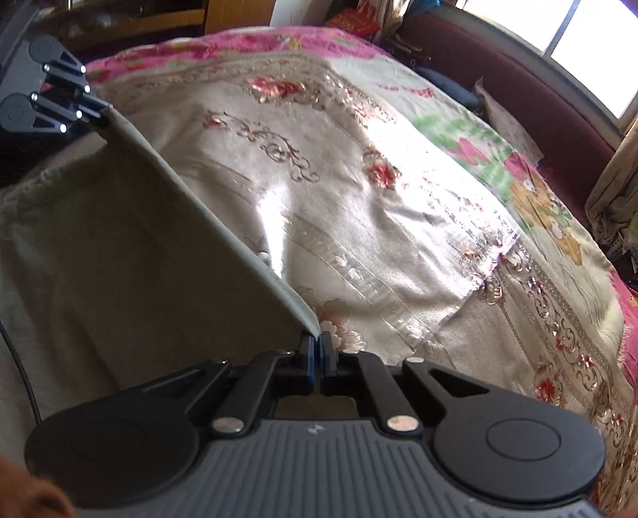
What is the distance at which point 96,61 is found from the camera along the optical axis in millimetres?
457

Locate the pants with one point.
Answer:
(140,247)

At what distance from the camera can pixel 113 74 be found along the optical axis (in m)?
0.43

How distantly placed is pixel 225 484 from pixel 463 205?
1.634 feet

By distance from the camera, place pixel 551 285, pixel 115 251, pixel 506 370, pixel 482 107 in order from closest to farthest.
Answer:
pixel 115 251 → pixel 506 370 → pixel 551 285 → pixel 482 107

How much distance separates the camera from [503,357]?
0.988ft

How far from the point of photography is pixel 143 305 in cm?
20.5

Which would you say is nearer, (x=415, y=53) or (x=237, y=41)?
(x=237, y=41)

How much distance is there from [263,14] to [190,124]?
114.1 cm

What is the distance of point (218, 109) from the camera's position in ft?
1.29

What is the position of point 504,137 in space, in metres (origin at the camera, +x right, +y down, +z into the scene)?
(0.961, -0.636, 1.139)

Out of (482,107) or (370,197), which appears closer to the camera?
(370,197)

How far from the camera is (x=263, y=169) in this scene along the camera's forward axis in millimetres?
355

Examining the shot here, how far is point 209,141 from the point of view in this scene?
0.35 metres

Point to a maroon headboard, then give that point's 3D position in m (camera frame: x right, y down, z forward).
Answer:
(518, 92), at (1.204, -1.002, 1.173)

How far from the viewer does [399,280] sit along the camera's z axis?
0.32 m

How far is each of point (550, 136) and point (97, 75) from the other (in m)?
1.99

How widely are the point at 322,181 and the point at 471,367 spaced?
28.9 cm

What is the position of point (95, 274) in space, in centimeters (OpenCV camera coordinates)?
(-18.7, 0.7, 21.1)
